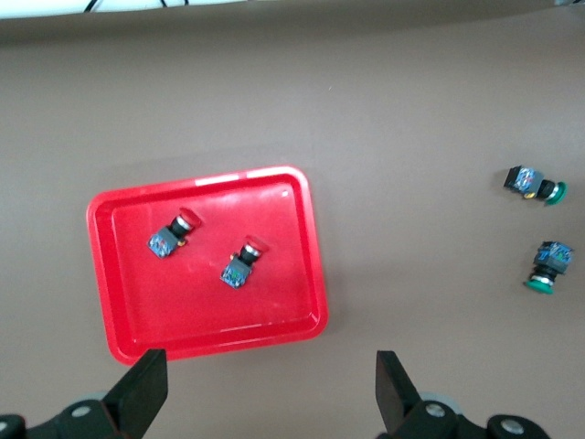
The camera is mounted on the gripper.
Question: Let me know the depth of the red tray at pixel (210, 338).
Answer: ~54.9 centimetres

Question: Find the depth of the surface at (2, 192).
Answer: ~54.4 centimetres

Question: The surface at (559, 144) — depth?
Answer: ~56.2 centimetres

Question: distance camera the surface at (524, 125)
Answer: ~56.0 centimetres

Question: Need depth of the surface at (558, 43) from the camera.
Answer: ~55.7 centimetres

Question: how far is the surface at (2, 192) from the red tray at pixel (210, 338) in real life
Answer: ~39.5 centimetres

